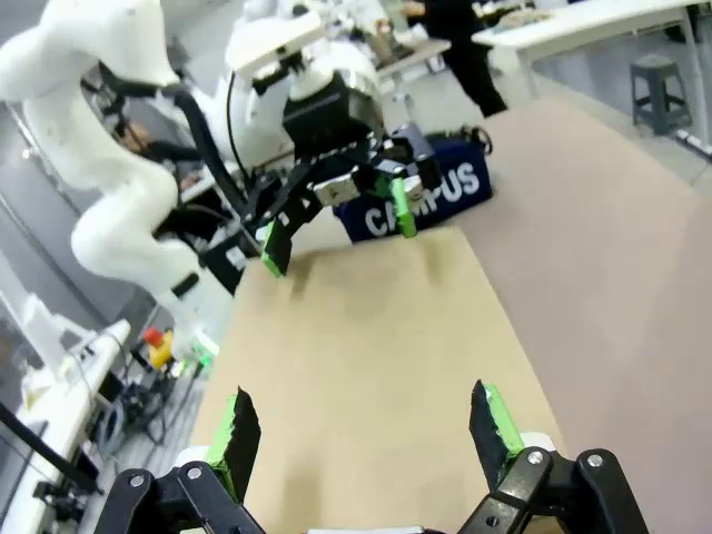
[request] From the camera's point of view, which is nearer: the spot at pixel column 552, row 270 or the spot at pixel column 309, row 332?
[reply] The spot at pixel column 309, row 332
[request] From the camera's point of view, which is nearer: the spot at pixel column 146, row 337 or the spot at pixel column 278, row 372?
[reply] The spot at pixel column 278, row 372
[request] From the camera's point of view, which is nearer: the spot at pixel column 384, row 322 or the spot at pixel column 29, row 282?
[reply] The spot at pixel column 384, row 322
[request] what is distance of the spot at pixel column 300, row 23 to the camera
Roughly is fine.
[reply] 26cm
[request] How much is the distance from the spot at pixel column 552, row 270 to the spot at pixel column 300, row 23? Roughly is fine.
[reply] 31cm
